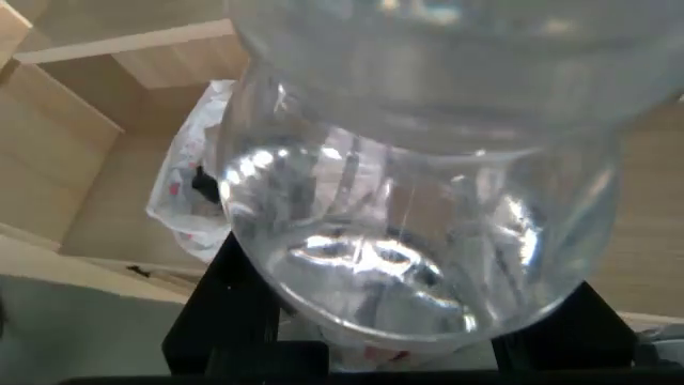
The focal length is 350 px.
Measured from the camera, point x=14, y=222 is 0.675 metres away.
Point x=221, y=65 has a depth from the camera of 0.678 metres.
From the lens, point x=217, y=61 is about 0.668 metres away.
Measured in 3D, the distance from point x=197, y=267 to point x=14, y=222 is 0.401 metres.
